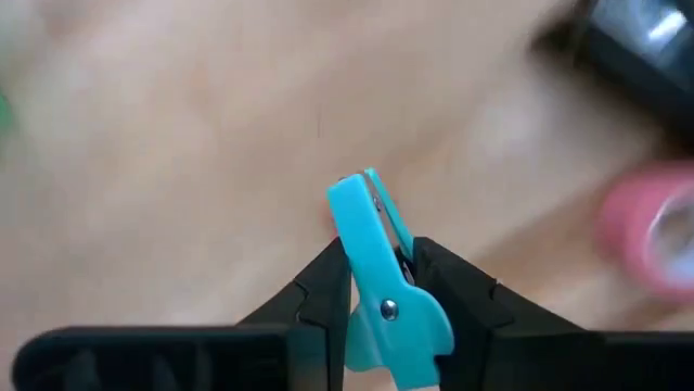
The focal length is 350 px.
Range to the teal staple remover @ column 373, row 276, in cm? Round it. The teal staple remover @ column 373, row 276 sits about 8 centimeters away.
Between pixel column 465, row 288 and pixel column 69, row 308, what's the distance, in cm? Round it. I get 25 centimeters.
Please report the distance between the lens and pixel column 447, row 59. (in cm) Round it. About 18 centimeters from the camera.
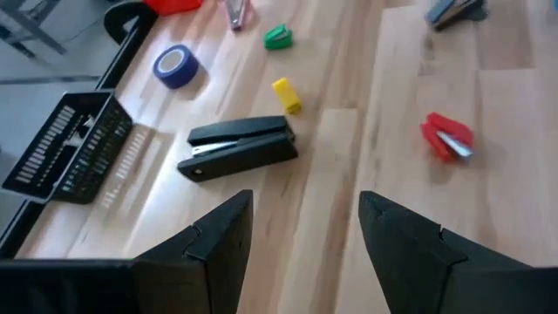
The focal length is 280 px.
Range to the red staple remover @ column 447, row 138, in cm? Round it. The red staple remover @ column 447, row 138 sits about 23 centimeters away.
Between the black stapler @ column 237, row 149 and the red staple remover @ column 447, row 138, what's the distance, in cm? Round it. I get 18 centimeters.
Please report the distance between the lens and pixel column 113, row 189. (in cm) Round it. About 35 centimeters from the camera.
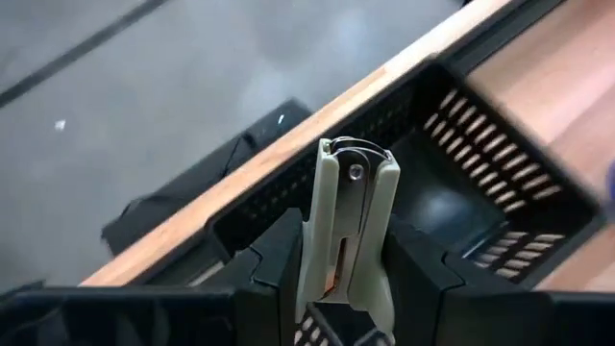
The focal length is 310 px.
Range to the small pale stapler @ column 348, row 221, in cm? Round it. The small pale stapler @ column 348, row 221 sits about 9 centimeters away.
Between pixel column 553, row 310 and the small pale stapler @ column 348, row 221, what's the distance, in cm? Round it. I get 5 centimeters.
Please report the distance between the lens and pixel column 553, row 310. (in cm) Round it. About 4 centimeters from the camera.
